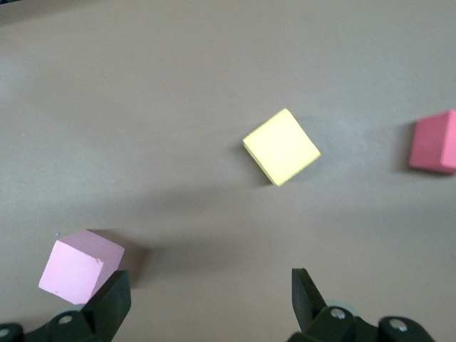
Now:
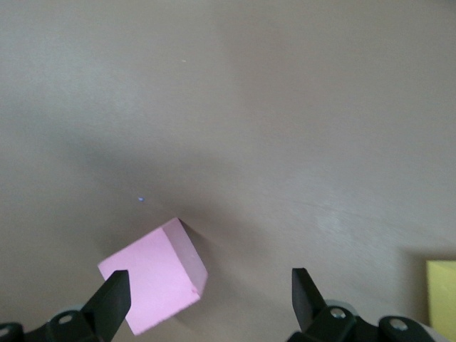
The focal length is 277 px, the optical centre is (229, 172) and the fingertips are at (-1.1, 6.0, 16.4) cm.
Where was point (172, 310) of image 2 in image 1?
[89, 280]
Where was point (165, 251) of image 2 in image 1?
[68, 251]
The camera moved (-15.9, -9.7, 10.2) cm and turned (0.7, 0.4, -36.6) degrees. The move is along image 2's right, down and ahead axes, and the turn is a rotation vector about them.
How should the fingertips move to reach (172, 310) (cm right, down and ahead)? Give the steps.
In image 1: (89, 280)
Lens distortion: small
Without the rotation = (89, 280) rotated by (-0.7, -0.4, 36.6) degrees = (48, 178)
Disparity in y = 178 - 310 = -132 px
Pixels from centre = 178 - 172 = 6 px
Depth = (focal length * move down - pixels from centre * move ahead) / disparity = (277 * (-9.7) - 6 * 10.2) / (-132) = (-2686.9 - 61.2) / (-132) = -2748.1 / (-132) = 20.8 cm
Right of the camera = (x - centre x) * depth / focal length = (172 - 229) * 20.8 / 277 = -4.3 cm
Down from the camera = (y - centre y) * depth / focal length = (310 - 172) * 20.8 / 277 = 10.4 cm
From the fingertips = (right, down, depth) - fingertips = (-4.3, 10.4, 20.8) - (-1.1, 6.0, 16.4) = (-3.2, 4.4, 4.4) cm
Between the fingers? no
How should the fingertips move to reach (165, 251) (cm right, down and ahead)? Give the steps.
In image 1: (68, 251)
Lens distortion: small
Without the rotation = (68, 251) rotated by (-0.7, -0.4, 36.6) degrees = (49, 142)
Disparity in x = 49 - 165 = -116 px
Pixels from centre = 49 - 229 = -180 px
Depth = (focal length * move right - pixels from centre * move ahead) / disparity = (277 * (-15.9) - (-180) * 10.2) / (-116) = (-4404.3 - (-1836)) / (-116) = -2568.3 / (-116) = 22.1 cm
Right of the camera = (x - centre x) * depth / focal length = (165 - 229) * 22.1 / 277 = -5.1 cm
Down from the camera = (y - centre y) * depth / focal length = (251 - 172) * 22.1 / 277 = 6.3 cm
From the fingertips = (right, down, depth) - fingertips = (-5.1, 6.3, 22.1) - (-1.1, 6.0, 16.4) = (-4.0, 0.3, 5.7) cm
Between the fingers? no
